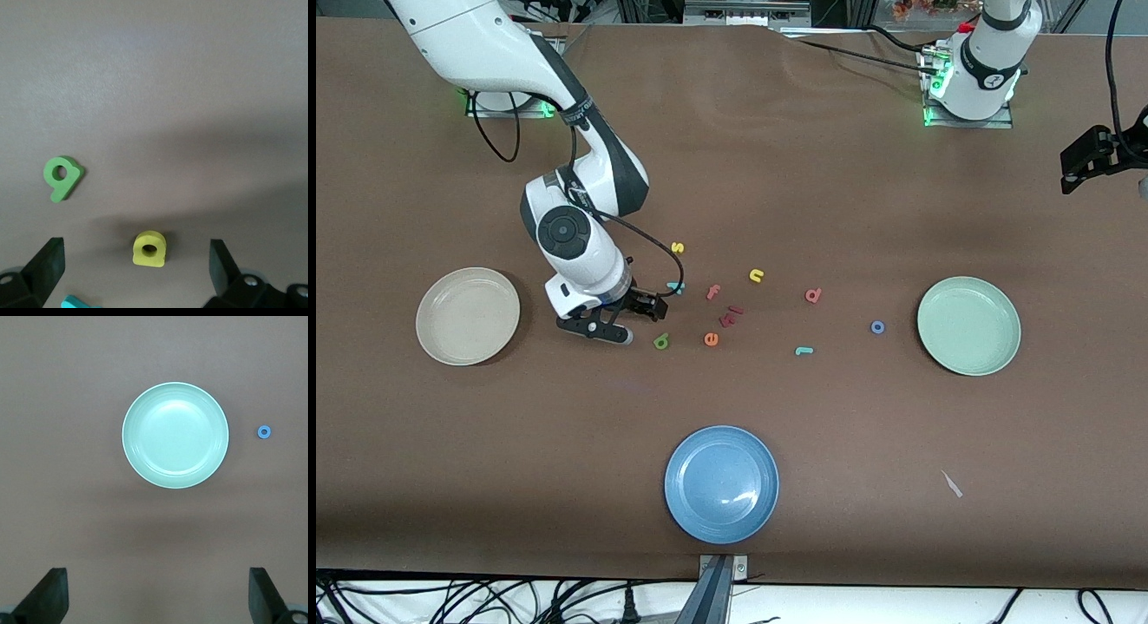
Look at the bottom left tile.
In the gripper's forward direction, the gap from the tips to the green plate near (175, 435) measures 428 millimetres.
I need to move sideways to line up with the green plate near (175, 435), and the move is 3 millimetres right.
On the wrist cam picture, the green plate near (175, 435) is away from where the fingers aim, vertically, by 68 millimetres up.
